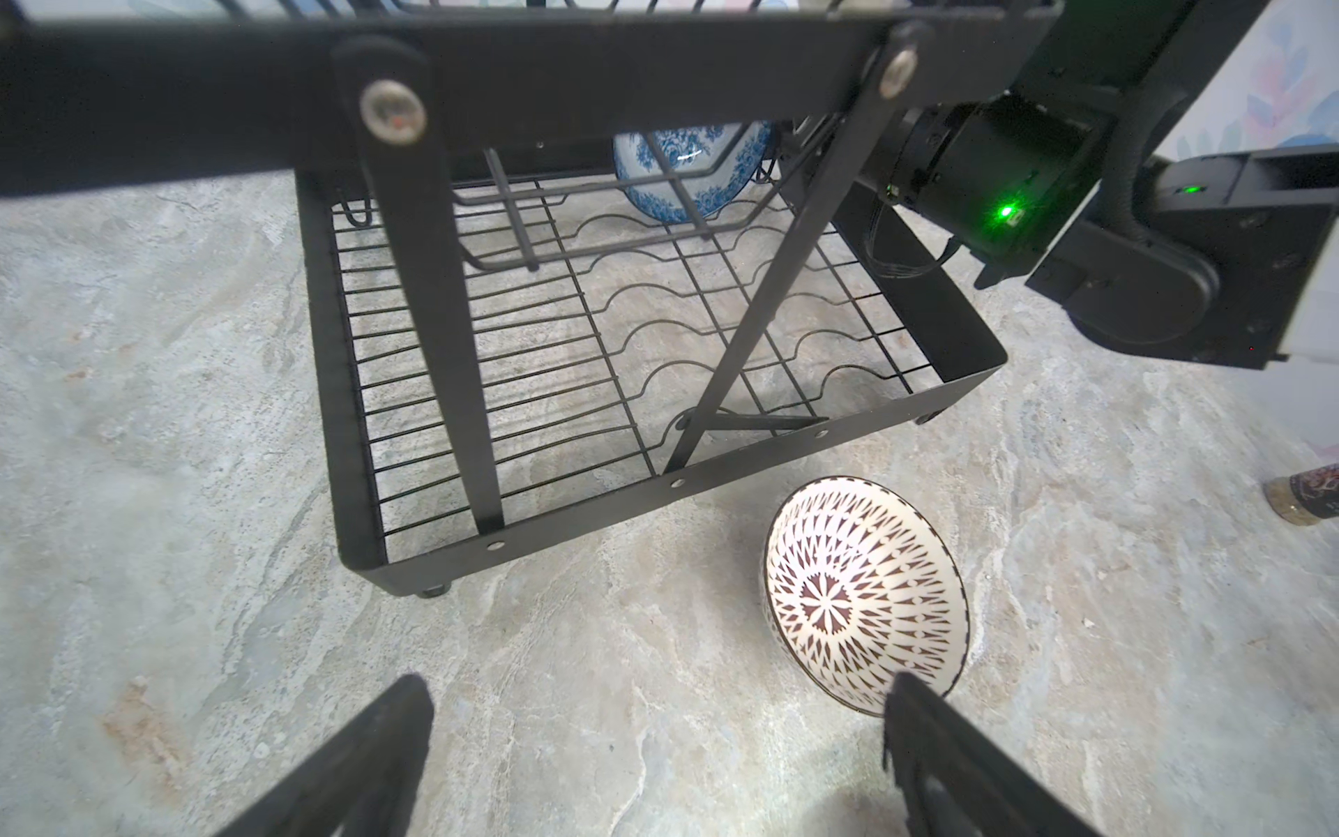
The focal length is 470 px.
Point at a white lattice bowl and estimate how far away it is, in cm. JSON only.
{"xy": [862, 585], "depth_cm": 29.0}
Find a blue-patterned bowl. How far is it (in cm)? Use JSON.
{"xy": [708, 190], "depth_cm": 35.4}
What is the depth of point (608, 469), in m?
0.307
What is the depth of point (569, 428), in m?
0.314
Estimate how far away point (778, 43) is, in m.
0.081
